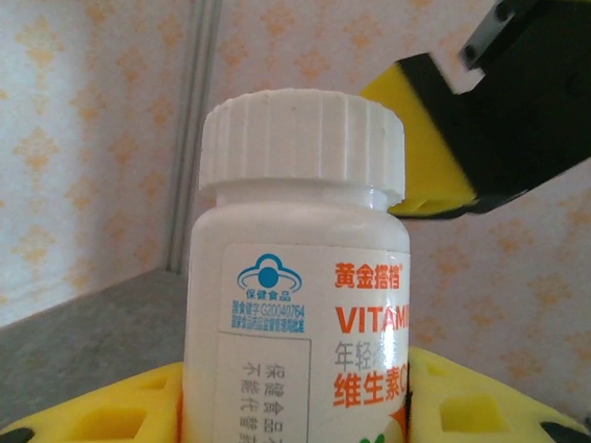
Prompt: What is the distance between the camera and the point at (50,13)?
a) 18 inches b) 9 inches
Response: a) 18 inches

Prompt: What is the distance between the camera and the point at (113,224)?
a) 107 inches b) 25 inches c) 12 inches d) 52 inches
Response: b) 25 inches

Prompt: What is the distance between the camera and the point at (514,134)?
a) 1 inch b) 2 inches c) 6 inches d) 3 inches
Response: c) 6 inches

